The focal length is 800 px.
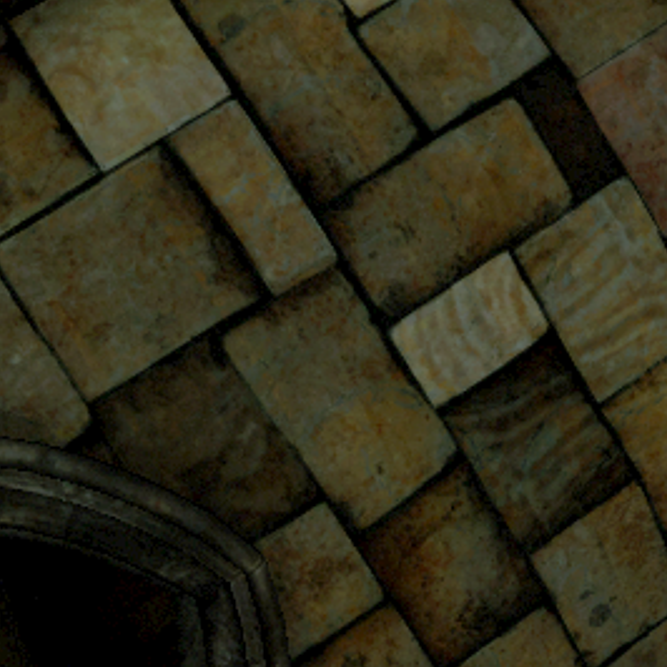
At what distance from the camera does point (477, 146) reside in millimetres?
2448

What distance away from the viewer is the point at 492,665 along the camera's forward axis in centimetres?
254

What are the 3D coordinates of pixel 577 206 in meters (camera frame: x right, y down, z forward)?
(0.74, -0.37, 2.50)

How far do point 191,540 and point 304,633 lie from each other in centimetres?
46

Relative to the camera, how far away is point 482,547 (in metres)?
2.46

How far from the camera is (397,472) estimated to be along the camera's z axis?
7.78 feet

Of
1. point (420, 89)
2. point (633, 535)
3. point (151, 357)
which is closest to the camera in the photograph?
point (151, 357)

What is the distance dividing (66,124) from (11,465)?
3.24ft

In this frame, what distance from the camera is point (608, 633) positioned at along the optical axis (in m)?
2.69

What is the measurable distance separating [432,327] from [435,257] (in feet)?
0.68

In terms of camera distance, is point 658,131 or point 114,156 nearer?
point 114,156

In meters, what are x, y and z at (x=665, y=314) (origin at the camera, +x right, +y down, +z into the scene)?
(1.04, -0.05, 2.57)

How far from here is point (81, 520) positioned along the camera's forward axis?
216 centimetres

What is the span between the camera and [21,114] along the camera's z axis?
2.32 m

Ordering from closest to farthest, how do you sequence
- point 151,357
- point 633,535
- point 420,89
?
1. point 151,357
2. point 420,89
3. point 633,535

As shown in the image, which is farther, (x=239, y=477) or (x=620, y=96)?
(x=620, y=96)

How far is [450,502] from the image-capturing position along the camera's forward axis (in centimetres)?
242

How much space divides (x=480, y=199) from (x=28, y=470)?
1.50 m

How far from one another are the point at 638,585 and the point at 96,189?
2149 millimetres

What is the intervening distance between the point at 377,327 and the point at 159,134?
0.85 metres

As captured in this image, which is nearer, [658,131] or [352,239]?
[352,239]

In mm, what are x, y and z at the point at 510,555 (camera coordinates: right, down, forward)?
(550, 702, 2492)

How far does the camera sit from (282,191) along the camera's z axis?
2353 mm
